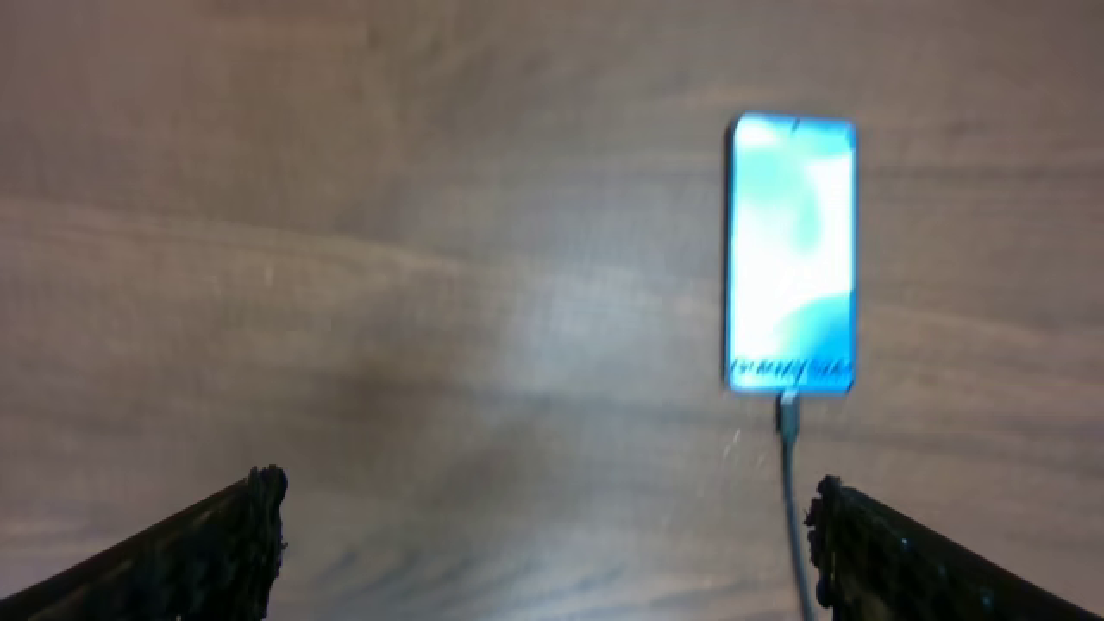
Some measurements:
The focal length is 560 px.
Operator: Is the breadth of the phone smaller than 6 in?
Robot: yes
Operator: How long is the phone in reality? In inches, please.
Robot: 6.2
